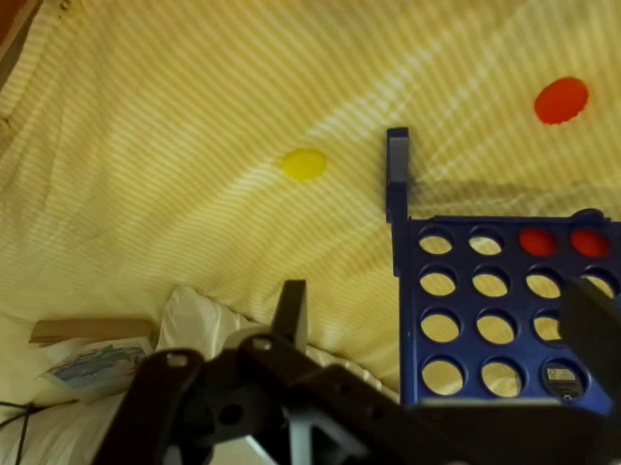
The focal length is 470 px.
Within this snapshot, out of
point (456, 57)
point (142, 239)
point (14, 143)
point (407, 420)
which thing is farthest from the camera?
point (142, 239)

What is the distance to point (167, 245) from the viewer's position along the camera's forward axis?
0.441 meters

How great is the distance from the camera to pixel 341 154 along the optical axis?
0.338 m

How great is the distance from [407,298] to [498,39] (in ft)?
0.530

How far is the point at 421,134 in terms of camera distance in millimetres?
316

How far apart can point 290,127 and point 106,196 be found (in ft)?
0.563

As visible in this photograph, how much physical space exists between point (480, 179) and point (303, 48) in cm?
16.1

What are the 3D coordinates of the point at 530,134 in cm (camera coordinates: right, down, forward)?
(14.6, -6.6, 30.5)

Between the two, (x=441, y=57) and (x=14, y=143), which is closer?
(x=441, y=57)

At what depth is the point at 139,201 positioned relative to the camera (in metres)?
0.396

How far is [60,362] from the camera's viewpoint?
22.90 inches

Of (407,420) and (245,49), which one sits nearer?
(407,420)

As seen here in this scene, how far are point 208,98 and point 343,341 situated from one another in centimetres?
36.0

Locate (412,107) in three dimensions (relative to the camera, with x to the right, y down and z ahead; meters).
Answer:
(0.066, -0.080, 0.301)

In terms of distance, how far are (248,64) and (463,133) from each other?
0.145 meters

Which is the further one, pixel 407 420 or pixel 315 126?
pixel 315 126

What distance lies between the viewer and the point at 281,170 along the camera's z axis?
0.355m

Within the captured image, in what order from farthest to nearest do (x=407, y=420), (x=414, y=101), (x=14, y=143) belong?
(x=14, y=143) > (x=414, y=101) > (x=407, y=420)

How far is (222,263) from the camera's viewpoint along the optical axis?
1.514ft

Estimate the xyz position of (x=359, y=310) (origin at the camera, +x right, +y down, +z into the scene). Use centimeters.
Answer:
(5.4, 8.6, 51.2)

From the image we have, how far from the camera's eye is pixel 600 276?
301mm

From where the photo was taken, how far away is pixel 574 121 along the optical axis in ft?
0.960

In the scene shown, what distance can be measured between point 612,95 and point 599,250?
10.1cm
